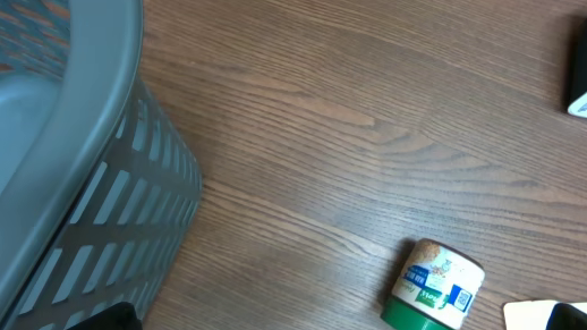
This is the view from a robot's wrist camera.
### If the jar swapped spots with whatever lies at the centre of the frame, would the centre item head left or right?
right

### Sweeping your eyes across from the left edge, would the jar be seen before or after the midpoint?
after

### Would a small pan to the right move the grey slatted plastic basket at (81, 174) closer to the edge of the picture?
yes

